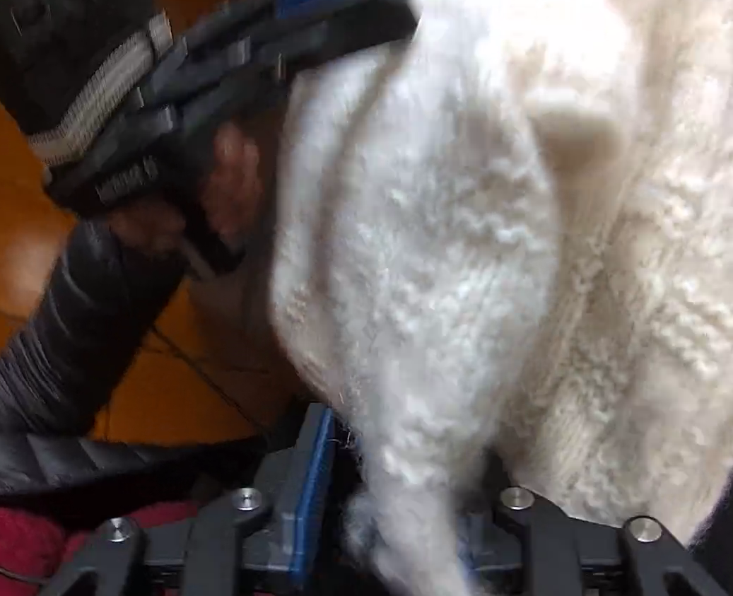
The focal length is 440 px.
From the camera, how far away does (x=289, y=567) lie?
67 mm

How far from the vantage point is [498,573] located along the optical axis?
0.07 m

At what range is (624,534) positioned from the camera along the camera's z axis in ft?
0.21

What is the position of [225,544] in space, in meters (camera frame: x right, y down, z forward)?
(-0.027, 0.046, 0.069)

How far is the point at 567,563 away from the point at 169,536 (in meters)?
0.08

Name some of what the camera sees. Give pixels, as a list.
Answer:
- dark puffer sleeve (106, 285)
- sweater (531, 228)

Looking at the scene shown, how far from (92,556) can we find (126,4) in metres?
0.18

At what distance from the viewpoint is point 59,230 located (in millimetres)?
1089

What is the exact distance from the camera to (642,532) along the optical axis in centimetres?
6.3

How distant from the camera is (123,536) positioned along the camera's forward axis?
0.222ft

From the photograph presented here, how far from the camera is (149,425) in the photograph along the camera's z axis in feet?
3.96

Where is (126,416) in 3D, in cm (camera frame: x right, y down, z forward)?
(-74.1, 36.2, 116.8)

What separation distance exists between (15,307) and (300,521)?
141.9cm

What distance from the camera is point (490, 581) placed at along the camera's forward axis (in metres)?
0.07
